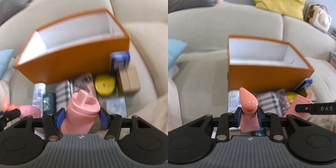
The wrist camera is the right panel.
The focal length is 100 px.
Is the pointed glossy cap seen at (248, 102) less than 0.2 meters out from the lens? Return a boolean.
True
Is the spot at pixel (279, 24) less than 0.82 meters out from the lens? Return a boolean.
True
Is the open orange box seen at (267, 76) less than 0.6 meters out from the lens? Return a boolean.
True
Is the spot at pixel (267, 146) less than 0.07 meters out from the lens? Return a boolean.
True
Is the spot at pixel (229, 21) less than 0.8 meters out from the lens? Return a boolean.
True
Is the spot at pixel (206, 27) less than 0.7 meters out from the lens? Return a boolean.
True
